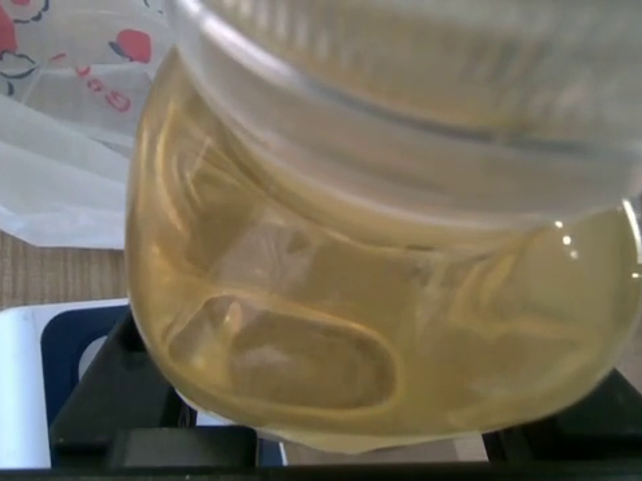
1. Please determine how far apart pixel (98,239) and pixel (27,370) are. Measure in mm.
70 mm
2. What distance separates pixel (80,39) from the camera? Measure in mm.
271 mm
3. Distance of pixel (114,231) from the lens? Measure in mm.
201 mm
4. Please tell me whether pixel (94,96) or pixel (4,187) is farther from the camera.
pixel (94,96)
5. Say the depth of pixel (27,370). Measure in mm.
139 mm
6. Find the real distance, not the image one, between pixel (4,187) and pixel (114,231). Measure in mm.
48 mm
